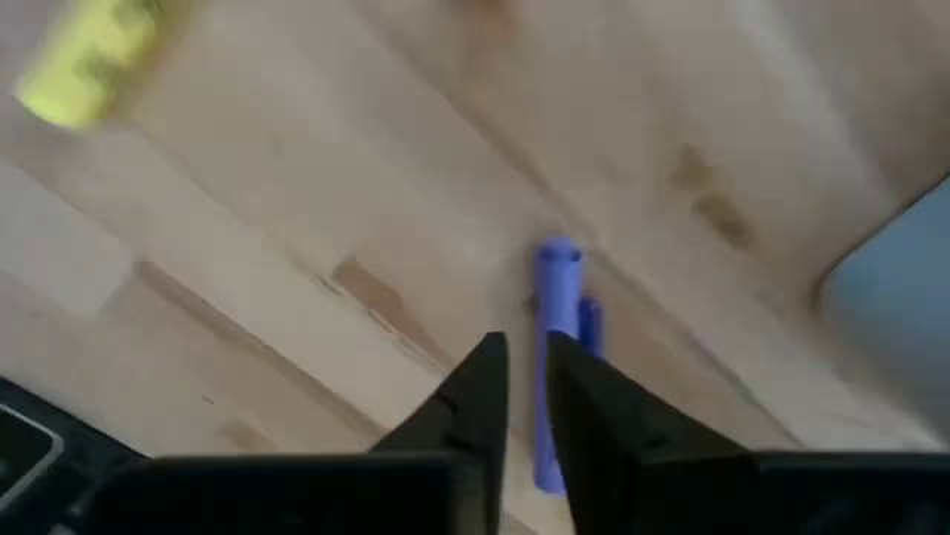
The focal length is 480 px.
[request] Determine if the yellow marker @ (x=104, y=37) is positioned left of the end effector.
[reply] yes
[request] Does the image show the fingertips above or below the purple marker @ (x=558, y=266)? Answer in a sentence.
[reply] In the image, the fingertips are below the purple marker @ (x=558, y=266).
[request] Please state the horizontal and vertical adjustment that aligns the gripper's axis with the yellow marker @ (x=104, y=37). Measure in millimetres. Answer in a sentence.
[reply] To center the yellow marker @ (x=104, y=37) on the tool axis, the gripper moves 125 mm left and 71 mm up.
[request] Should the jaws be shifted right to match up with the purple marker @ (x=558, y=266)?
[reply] yes
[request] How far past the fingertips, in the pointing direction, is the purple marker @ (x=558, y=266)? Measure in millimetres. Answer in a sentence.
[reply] Projected onto the approach axis, the distance from the fingertips to the purple marker @ (x=558, y=266) comes to 72 mm.
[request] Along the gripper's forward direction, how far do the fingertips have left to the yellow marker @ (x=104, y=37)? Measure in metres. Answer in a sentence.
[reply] Measured along the approach axis, the fingertips are short of the yellow marker @ (x=104, y=37) by 0.062 m.
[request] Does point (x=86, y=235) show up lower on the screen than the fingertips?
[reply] No.
